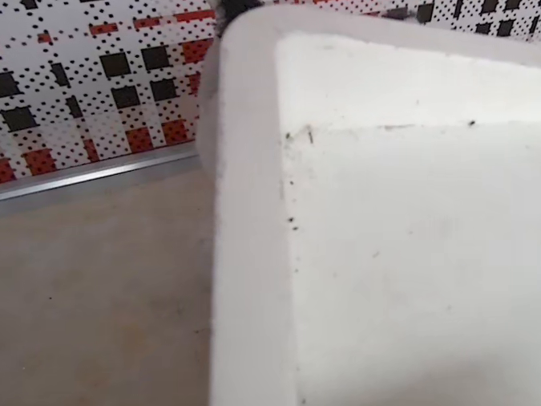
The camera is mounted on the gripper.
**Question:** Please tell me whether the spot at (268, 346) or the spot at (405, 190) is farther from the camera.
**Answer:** The spot at (405, 190) is further away.

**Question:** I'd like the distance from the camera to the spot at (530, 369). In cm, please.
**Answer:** Approximately 11.7 centimetres.

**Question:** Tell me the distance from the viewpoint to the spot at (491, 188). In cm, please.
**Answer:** That's 15.0 centimetres.

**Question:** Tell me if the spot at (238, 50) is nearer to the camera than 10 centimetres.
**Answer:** no

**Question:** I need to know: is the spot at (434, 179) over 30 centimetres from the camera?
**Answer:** no

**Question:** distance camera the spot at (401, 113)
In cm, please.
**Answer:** The camera is 16.2 centimetres from the spot at (401, 113).

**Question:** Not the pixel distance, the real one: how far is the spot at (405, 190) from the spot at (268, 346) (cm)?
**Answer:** Straight line: 6.7 centimetres.

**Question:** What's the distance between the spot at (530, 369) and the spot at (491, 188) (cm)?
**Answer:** Looks like 5.3 centimetres.

